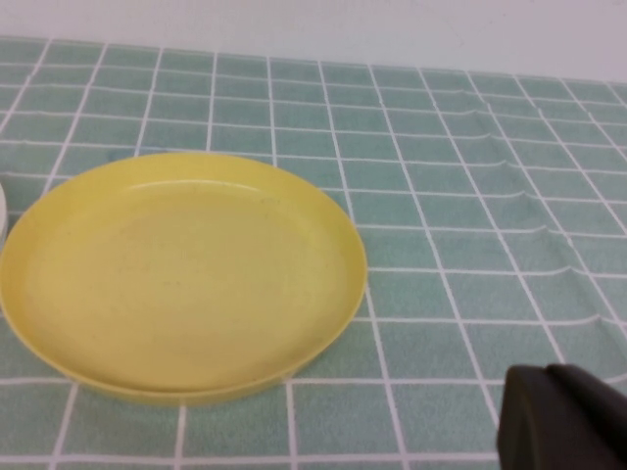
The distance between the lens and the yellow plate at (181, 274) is 12.8 inches.
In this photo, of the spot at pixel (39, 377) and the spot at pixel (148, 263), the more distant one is the spot at pixel (148, 263).
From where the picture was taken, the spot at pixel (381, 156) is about 17.6 inches away.
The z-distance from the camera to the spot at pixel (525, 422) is 3.8 inches.
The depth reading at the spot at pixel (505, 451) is 4.4 inches.
